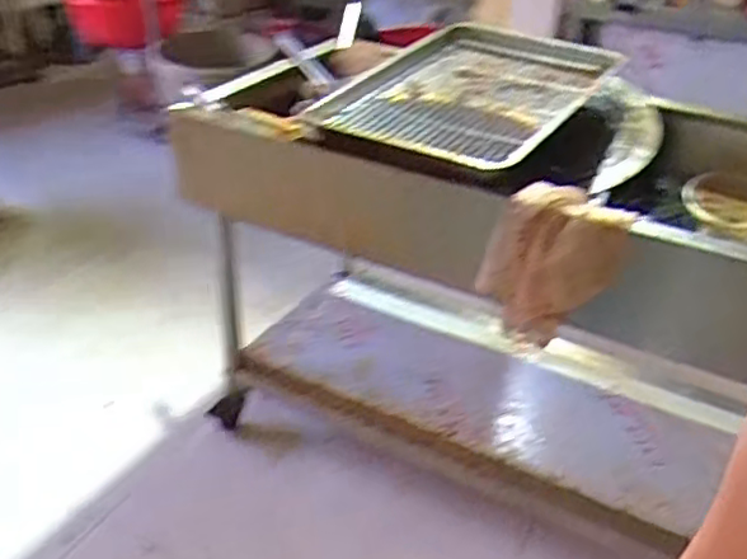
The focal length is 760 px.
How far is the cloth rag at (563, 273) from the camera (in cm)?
116.0
